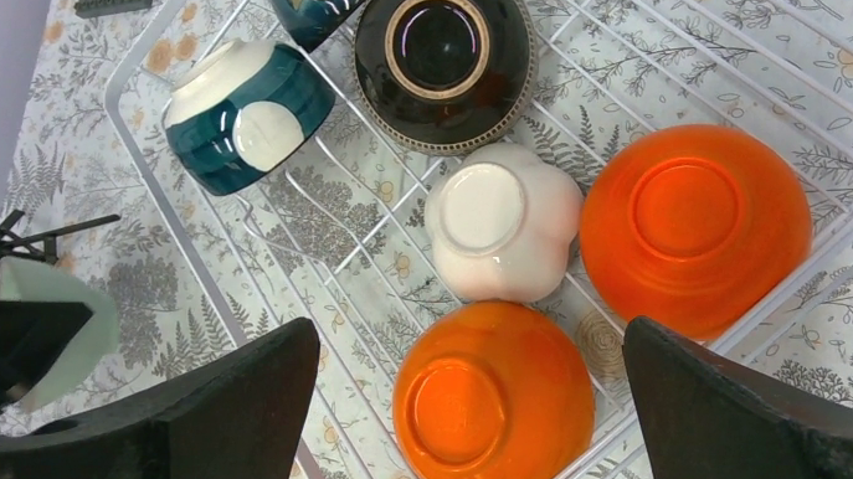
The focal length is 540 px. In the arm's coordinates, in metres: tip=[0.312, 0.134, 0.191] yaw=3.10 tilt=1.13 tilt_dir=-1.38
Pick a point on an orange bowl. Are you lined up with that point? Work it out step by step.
Orange bowl: pixel (496, 405)
Going straight down, the gripper lands at: (611, 350)
Offset right in the image ≈ -0.039 m
Offset up in the image ≈ -0.028 m
Image right, in the arm's axes = (cos(yaw), sin(yaw)) = (cos(3.10), sin(3.10)) = (-0.999, 0.042)
Image up, in the arm's axes = (-sin(yaw), cos(yaw)) = (-0.042, -0.999)
Move = offset right × image right + offset up × image up = -0.039 × (-0.999, 0.042) + (-0.028) × (-0.042, -0.999) = (0.040, 0.026) m
New position = tip + move = (0.312, 0.134) + (0.040, 0.026) = (0.352, 0.160) m
Distance to move = √(0.040² + 0.026²) = 0.048 m
Lined up (within 0.02 m)? 0.048 ≥ 0.02, so no
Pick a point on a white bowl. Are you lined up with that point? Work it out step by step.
White bowl: pixel (502, 210)
Going straight down, the gripper lands at: (611, 350)
Offset right in the image ≈ -0.040 m
Offset up in the image ≈ 0.072 m
Image right, in the arm's axes = (cos(yaw), sin(yaw)) = (cos(3.10), sin(3.10)) = (-0.999, 0.042)
Image up, in the arm's axes = (-sin(yaw), cos(yaw)) = (-0.042, -0.999)
Move = offset right × image right + offset up × image up = -0.040 × (-0.999, 0.042) + 0.072 × (-0.042, -0.999) = (0.037, -0.074) m
New position = tip + move = (0.312, 0.134) + (0.037, -0.074) = (0.349, 0.060) m
Distance to move = √(0.037² + (-0.074)²) = 0.083 m
Lined up (within 0.02 m)? 0.083 ≥ 0.02, so no
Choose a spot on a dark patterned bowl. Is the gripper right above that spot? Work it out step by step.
Dark patterned bowl: pixel (443, 39)
Going straight down, the gripper lands at: (611, 350)
Offset right in the image ≈ -0.053 m
Offset up in the image ≈ 0.153 m
Image right, in the arm's axes = (cos(yaw), sin(yaw)) = (cos(3.10), sin(3.10)) = (-0.999, 0.042)
Image up, in the arm's axes = (-sin(yaw), cos(yaw)) = (-0.042, -0.999)
Move = offset right × image right + offset up × image up = -0.053 × (-0.999, 0.042) + 0.153 × (-0.042, -0.999) = (0.047, -0.155) m
New position = tip + move = (0.312, 0.134) + (0.047, -0.155) = (0.359, -0.021) m
Distance to move = √(0.047² + (-0.155)²) = 0.162 m
Lined up (within 0.02 m)? 0.162 ≥ 0.02, so no
